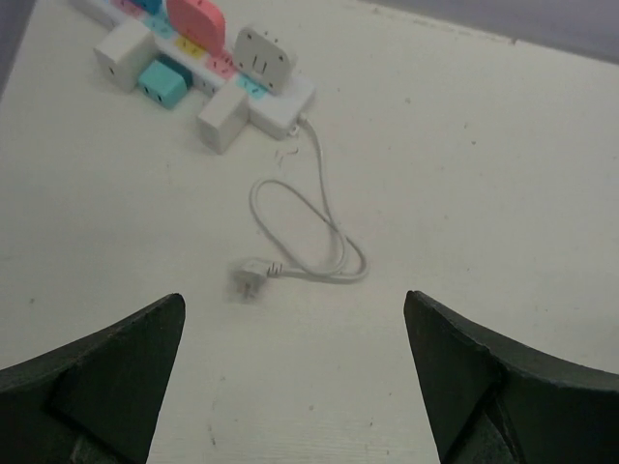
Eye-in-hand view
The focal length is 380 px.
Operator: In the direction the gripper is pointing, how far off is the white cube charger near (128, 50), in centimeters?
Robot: 32.3cm.
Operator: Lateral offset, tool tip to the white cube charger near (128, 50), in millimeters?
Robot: Left by 185mm.
